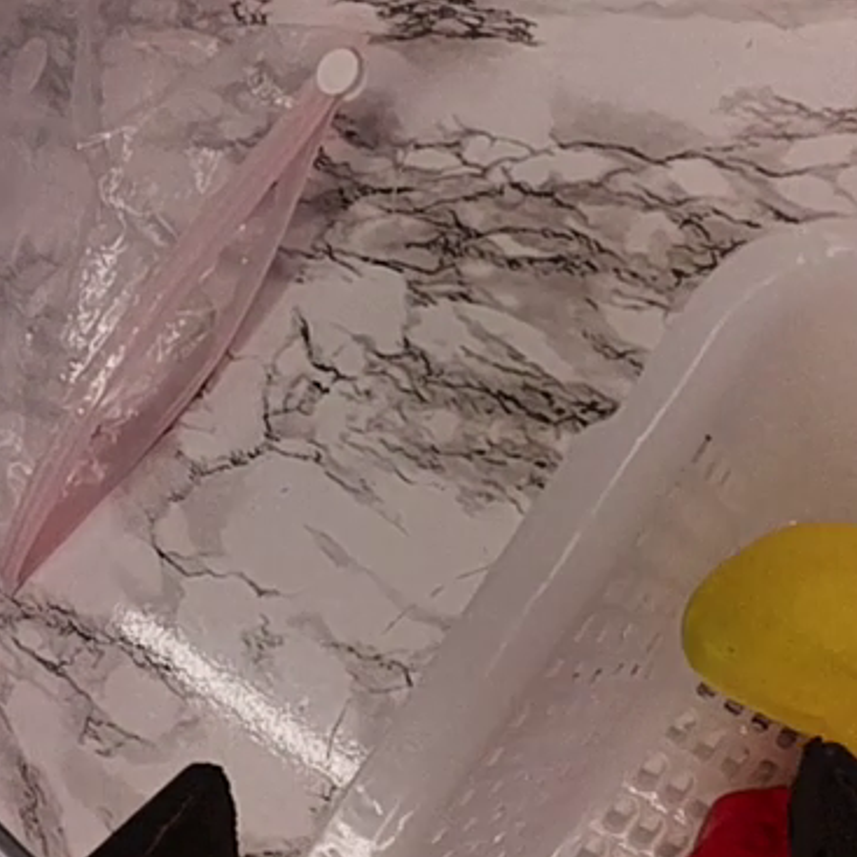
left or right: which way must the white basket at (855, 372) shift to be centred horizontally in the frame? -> left
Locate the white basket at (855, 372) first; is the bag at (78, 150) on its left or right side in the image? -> left
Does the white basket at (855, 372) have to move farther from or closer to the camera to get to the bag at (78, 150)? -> farther
